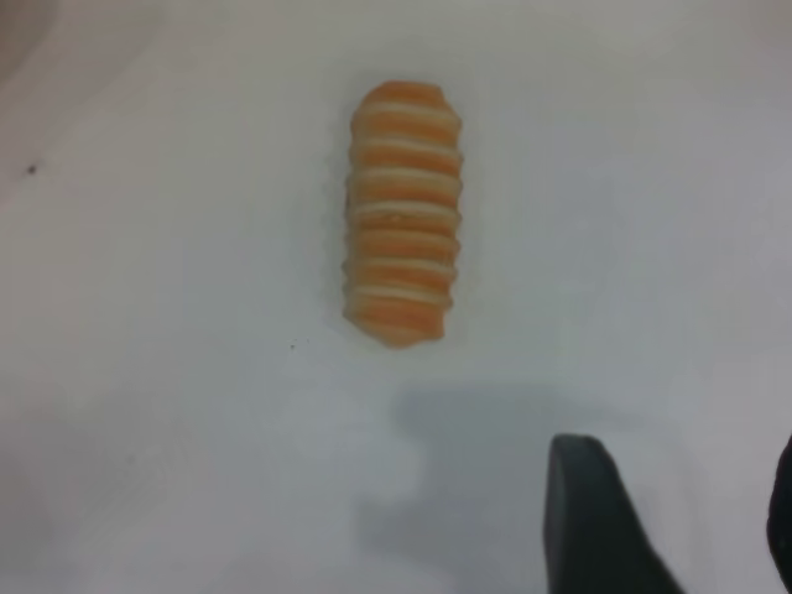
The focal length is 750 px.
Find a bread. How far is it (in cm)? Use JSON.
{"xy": [405, 186], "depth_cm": 39.7}
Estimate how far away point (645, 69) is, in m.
0.457
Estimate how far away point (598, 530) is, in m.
0.098
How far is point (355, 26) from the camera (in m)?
0.451
